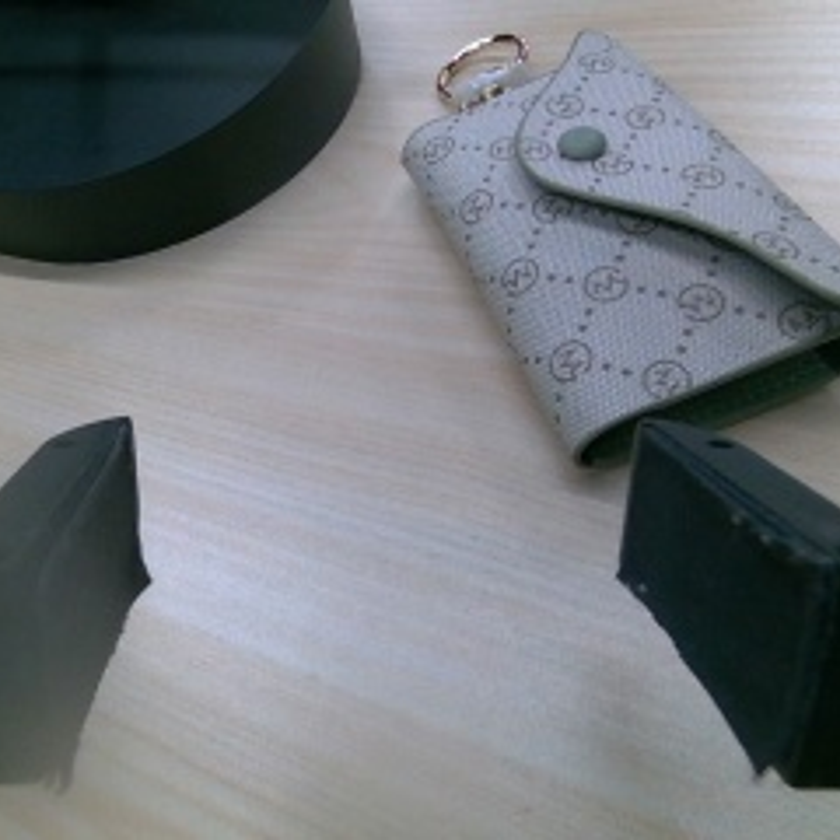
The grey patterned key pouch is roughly 2.4 in across.
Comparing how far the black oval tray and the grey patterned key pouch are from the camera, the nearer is the grey patterned key pouch.
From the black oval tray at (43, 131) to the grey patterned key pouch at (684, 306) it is 9.1 in.
